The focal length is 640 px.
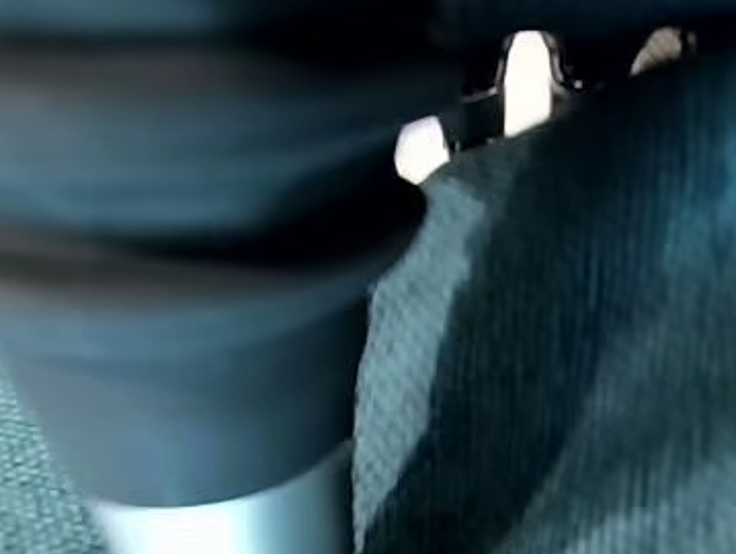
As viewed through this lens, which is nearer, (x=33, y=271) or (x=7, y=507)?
(x=33, y=271)

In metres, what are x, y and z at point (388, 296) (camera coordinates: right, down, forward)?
(0.003, 0.003, 0.103)

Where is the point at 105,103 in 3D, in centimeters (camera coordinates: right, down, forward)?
(-1.5, -1.0, 4.2)

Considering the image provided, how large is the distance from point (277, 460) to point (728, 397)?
0.060 meters

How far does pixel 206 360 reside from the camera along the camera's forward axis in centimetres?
5.4

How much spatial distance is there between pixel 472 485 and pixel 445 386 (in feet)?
0.049

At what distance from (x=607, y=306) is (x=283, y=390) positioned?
5.4 cm

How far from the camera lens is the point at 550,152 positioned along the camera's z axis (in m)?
0.106

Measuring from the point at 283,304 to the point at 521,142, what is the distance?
7.1 cm

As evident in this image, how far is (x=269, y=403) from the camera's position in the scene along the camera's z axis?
0.189 ft

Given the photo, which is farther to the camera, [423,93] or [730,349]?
[730,349]

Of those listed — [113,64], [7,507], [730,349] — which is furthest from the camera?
[7,507]

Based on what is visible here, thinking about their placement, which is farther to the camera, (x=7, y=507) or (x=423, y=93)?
(x=7, y=507)

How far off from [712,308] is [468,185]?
0.042 meters

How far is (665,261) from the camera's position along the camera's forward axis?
0.091 meters

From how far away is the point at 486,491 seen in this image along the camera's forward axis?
8.4 centimetres

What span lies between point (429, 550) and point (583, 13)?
69 mm

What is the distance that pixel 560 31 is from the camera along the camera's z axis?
0.079m

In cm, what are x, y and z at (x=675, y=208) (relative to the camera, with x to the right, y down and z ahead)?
(4.6, -1.0, 9.4)

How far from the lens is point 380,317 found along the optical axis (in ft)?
0.334

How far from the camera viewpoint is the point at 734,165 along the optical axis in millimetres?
93

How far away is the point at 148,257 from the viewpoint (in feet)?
0.168

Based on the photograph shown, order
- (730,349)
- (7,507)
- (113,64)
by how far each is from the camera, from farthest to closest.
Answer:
(7,507) → (730,349) → (113,64)
